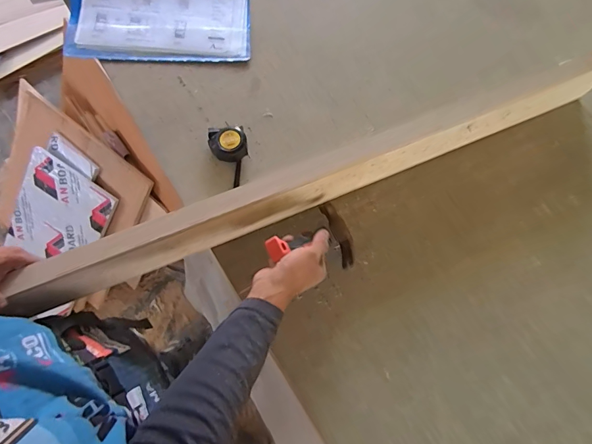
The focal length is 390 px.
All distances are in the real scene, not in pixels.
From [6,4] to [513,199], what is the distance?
1910 mm

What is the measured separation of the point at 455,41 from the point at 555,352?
1.979 feet

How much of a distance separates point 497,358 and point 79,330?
24.03 inches

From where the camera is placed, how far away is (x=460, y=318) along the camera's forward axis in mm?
646

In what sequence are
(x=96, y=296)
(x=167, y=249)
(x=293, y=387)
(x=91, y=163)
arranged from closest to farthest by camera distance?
(x=167, y=249)
(x=293, y=387)
(x=91, y=163)
(x=96, y=296)

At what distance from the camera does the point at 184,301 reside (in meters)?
1.391

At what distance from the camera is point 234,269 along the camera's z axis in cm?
62.9

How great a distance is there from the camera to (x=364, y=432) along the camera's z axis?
584mm

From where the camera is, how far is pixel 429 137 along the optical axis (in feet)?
2.027

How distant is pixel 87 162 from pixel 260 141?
0.686 metres

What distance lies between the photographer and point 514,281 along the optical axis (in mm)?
675

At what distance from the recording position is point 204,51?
0.712 metres

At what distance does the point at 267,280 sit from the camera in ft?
1.642

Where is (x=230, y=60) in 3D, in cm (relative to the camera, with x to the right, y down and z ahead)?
(-12.8, -31.3, 71.9)

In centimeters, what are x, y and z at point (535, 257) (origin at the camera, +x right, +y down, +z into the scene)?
(39.4, 5.7, 69.5)

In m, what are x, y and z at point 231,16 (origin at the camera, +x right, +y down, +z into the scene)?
(-0.131, -0.412, 0.738)

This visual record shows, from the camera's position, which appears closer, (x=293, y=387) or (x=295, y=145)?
(x=293, y=387)

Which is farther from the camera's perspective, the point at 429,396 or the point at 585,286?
the point at 585,286

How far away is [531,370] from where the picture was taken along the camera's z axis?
63.9cm

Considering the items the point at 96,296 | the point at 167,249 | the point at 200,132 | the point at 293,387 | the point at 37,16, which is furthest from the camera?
the point at 37,16

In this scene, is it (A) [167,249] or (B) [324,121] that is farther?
(B) [324,121]

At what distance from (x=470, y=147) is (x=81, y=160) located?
102.6cm

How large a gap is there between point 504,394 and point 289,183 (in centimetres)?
44.6
